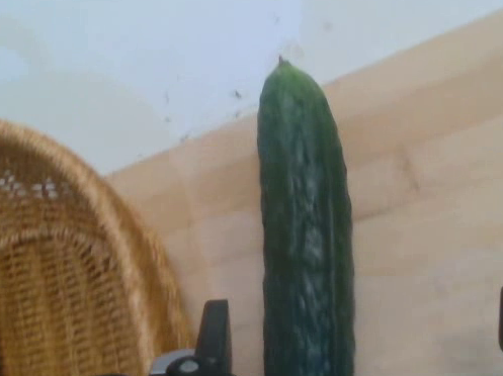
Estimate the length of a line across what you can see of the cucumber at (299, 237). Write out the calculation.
Real size ≈ 3.8 cm
Opposite edges: (263, 239), (351, 236)
Size in the image = √((351 - 263)² + (239 - 236)²) = 88 px
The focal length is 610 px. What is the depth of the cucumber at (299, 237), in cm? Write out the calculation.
Distance from the camera = focal length × real size / size in the image = 610 × 3.8 / 88 = 26.3 cm
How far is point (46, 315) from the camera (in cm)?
35.2
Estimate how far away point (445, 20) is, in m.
0.302
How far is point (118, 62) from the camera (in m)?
0.391
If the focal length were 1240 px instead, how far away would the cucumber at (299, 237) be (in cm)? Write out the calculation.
Distance from the camera = focal length × real size / size in the image = 1240 × 3.8 / 88 = 53.5 cm
